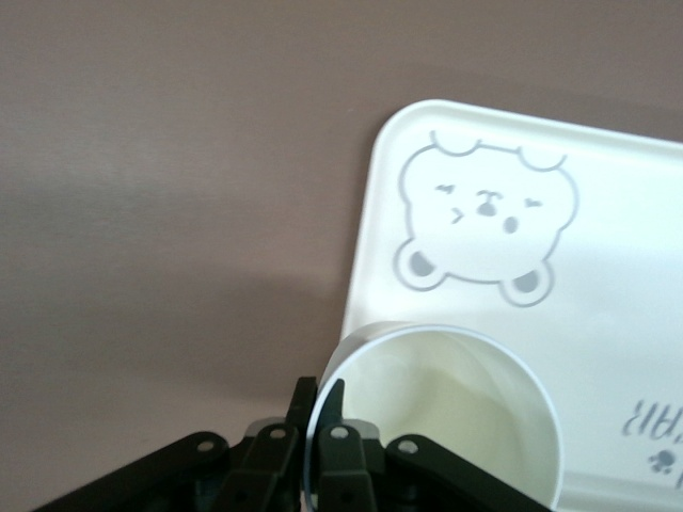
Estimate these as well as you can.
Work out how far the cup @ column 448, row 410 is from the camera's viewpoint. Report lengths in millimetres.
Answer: Its depth is about 193 millimetres.
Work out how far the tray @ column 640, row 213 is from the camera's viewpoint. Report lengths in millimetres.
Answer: Its depth is about 236 millimetres.
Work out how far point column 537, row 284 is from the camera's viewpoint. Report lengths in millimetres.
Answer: Its depth is about 238 millimetres.
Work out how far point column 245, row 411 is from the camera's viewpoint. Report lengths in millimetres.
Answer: Its depth is about 247 millimetres.
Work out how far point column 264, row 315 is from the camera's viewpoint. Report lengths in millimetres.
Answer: Its depth is about 242 millimetres.
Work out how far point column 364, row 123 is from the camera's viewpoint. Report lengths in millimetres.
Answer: Its depth is about 232 millimetres.
